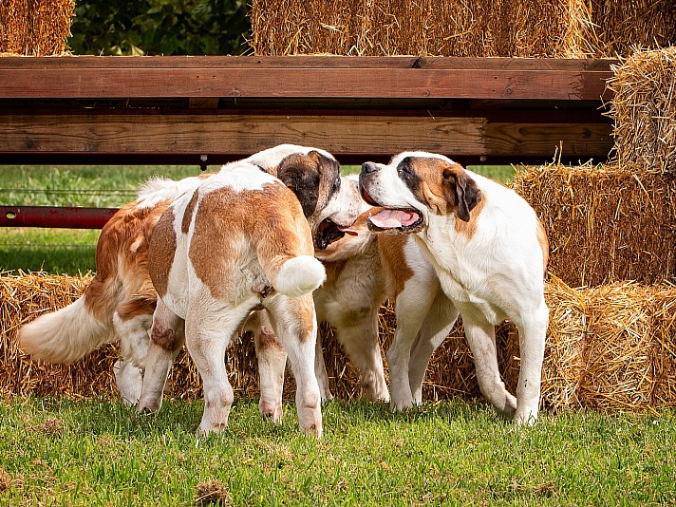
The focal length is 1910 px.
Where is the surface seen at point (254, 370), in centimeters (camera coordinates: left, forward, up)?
(52, 1186, -73)

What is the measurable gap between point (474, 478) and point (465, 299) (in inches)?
95.9

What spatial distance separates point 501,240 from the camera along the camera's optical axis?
9.80 metres

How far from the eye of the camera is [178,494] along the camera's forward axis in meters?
7.24

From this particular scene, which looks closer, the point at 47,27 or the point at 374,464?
the point at 374,464

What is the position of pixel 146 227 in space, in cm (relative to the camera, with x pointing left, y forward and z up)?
(108, 1080, 15)

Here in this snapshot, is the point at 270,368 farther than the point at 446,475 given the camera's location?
Yes

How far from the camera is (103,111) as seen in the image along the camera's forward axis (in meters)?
14.3

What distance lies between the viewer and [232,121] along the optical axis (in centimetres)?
1432

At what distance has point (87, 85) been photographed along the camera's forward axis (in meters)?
13.2

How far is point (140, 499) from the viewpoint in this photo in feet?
23.6

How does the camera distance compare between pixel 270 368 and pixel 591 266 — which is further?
pixel 591 266

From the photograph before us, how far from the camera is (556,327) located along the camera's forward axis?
35.1 feet

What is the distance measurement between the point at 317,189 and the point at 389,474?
2.26 m

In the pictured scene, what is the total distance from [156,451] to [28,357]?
360 centimetres

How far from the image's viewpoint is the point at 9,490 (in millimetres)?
7307

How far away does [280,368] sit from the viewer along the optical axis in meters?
9.80

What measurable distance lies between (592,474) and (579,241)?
4256 mm

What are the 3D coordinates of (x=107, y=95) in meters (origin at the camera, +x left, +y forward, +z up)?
(1.59, 13.18, 1.09)

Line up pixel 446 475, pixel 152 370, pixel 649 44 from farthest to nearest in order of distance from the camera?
pixel 649 44
pixel 152 370
pixel 446 475

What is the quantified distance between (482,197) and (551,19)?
499cm

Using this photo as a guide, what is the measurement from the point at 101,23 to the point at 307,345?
15.8m

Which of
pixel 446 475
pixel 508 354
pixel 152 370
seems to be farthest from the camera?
pixel 508 354
